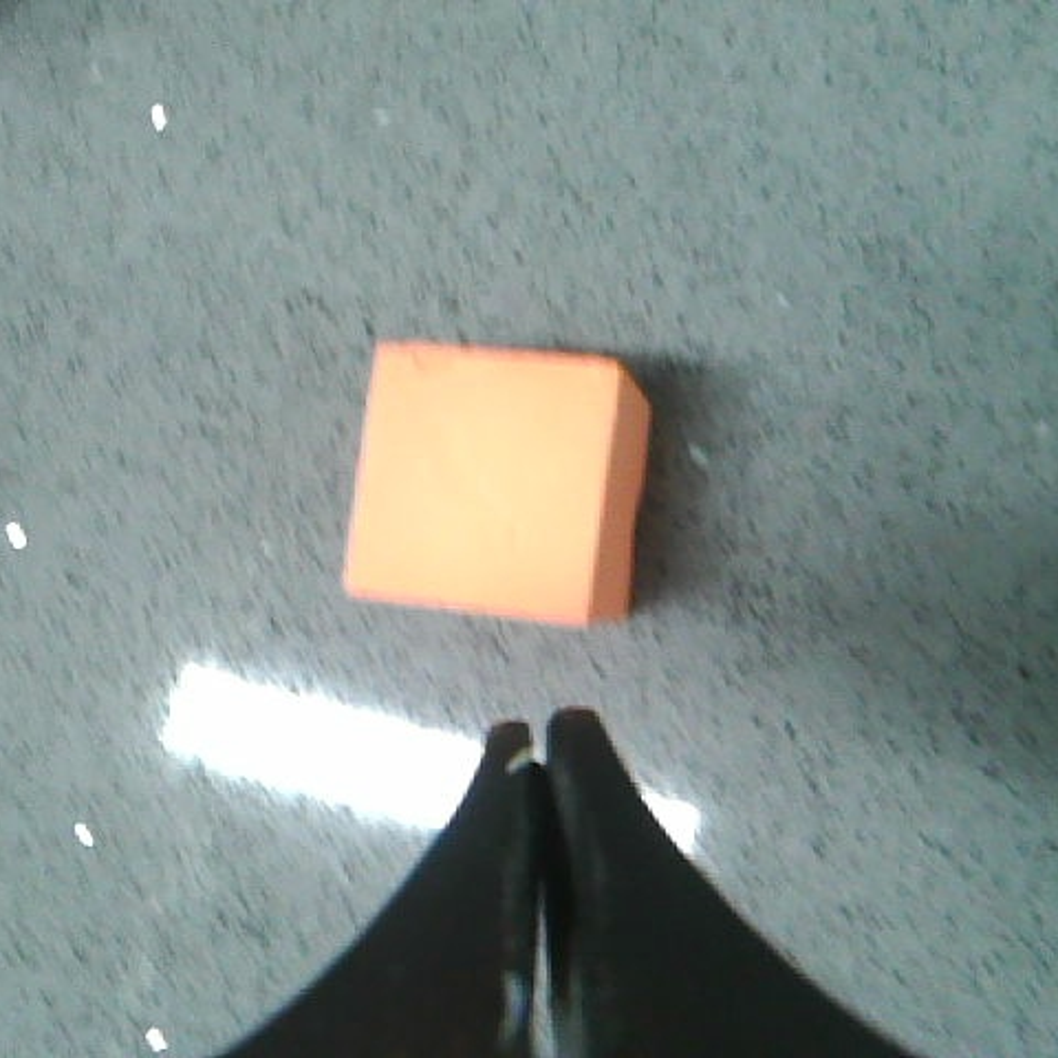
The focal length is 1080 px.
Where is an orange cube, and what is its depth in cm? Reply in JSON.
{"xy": [499, 479], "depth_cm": 24.9}
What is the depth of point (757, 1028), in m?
0.063
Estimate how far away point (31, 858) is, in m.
0.329
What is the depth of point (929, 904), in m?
0.275
